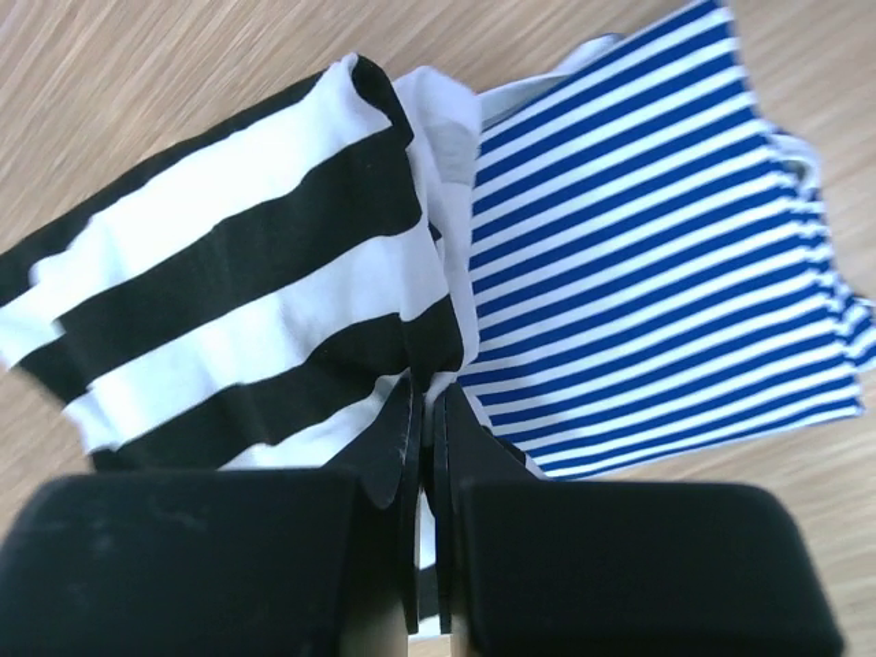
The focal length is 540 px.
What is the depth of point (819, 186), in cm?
20.0
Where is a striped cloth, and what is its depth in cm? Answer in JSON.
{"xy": [667, 311], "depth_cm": 20.4}
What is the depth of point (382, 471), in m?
0.08
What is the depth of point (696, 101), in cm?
18.6
